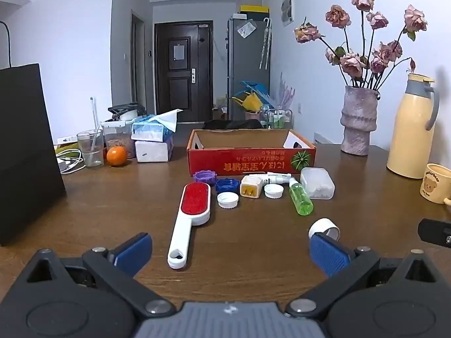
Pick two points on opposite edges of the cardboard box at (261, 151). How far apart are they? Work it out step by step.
Real size ~ 33.0 cm
Edges: (187, 152), (315, 151)
Size in pixels = sqrt((315 - 187)**2 + (152 - 151)**2) = 128 px
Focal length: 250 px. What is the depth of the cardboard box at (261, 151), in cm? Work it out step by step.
Distance from the camera = focal length * real size / size in pixels = 250 * 33.0 / 128 = 64.5 cm
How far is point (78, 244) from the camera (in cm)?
35.8
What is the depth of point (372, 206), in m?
0.484
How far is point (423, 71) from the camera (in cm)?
67.6
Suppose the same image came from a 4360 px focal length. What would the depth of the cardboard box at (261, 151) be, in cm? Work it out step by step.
Distance from the camera = focal length * real size / size in pixels = 4360 * 33.0 / 128 = 1124.1 cm
